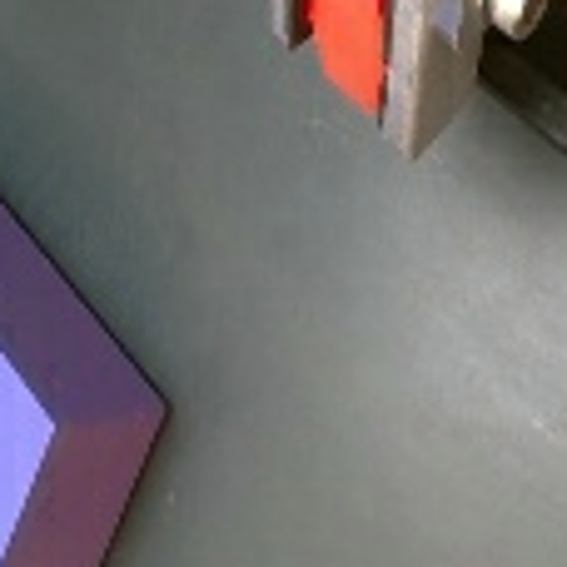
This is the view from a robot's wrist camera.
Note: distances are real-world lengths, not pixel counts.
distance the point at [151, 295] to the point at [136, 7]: 7.7 cm
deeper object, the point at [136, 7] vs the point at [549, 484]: the point at [136, 7]
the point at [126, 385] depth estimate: 25.3 cm
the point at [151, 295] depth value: 26.8 cm
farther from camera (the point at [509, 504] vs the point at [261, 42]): the point at [261, 42]
